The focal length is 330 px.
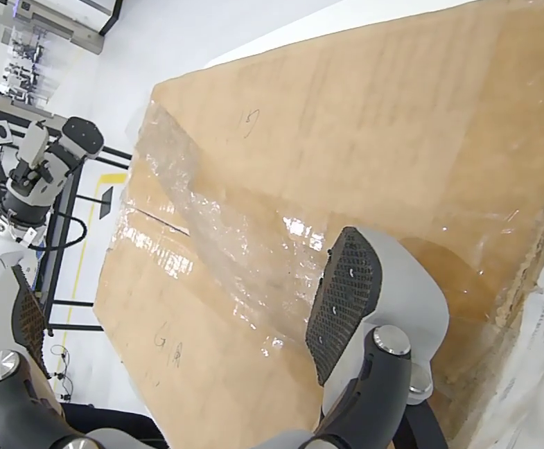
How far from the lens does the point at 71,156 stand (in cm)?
40.8

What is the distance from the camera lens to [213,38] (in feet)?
6.830

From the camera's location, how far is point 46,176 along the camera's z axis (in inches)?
15.10

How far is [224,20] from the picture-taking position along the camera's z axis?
2.018m

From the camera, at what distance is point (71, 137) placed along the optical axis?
0.405 metres

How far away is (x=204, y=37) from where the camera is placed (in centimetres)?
218.5
